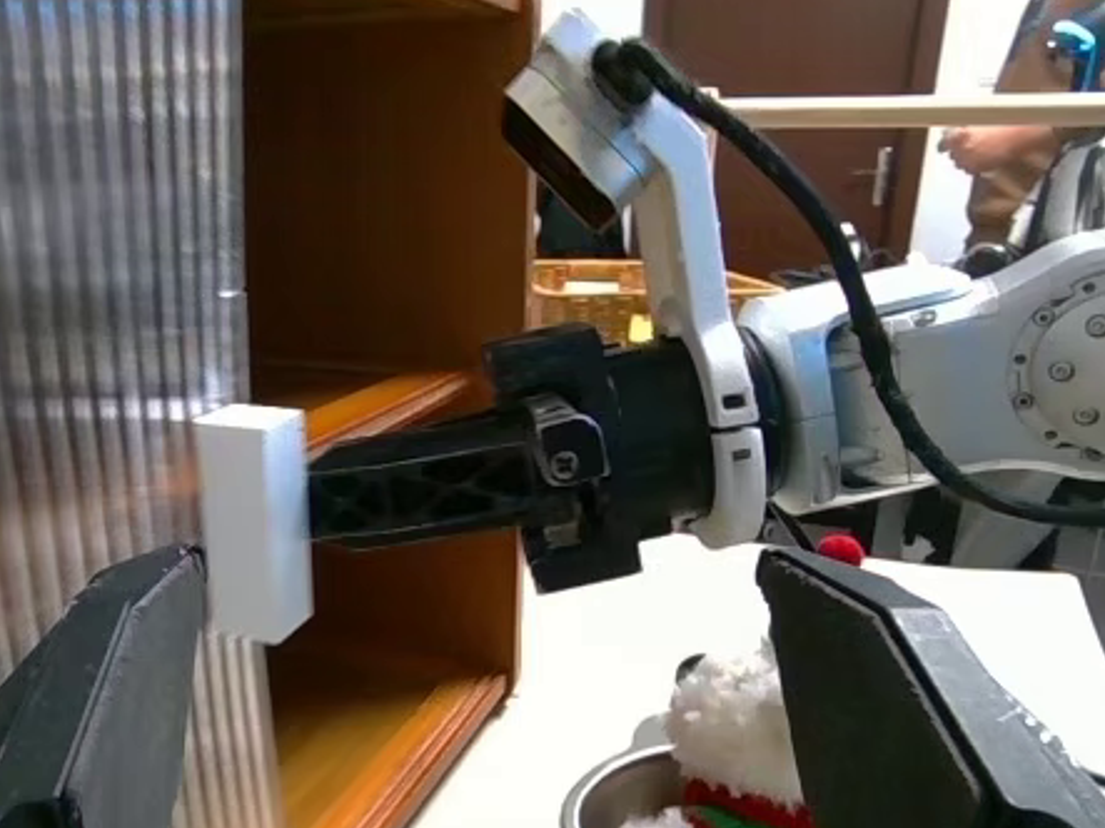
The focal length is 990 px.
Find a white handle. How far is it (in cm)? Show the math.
Pixel: (253, 519)
Edges: (249, 404), (260, 643)
Span in pixels = √((260 - 249)² + (643 - 404)²) = 239 px
Actual span ≈ 5.3 cm
Depth = focal length × actual span / span in pixels = 990 × 5.3 / 239 = 22.0 cm
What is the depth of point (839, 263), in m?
0.217
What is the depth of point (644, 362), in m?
0.238
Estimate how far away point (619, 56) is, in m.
0.203
